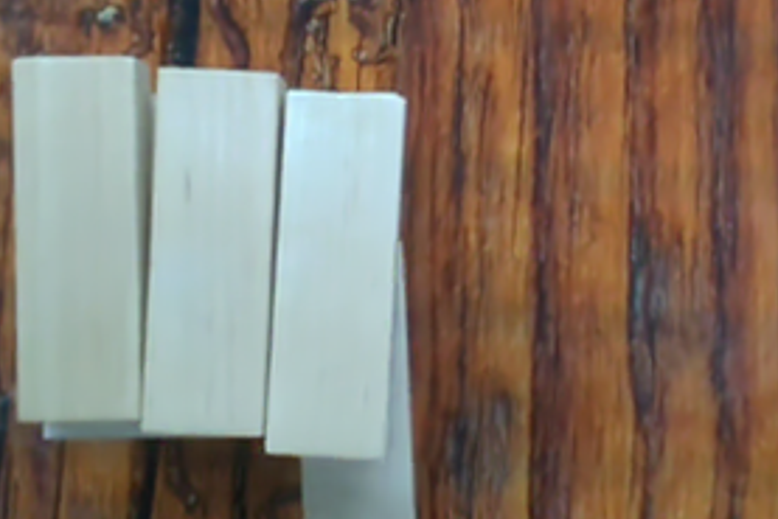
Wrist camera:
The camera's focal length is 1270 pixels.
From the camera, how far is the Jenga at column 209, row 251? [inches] 10 in
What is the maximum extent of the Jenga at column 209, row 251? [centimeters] 7 cm
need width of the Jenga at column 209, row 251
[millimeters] 25 mm
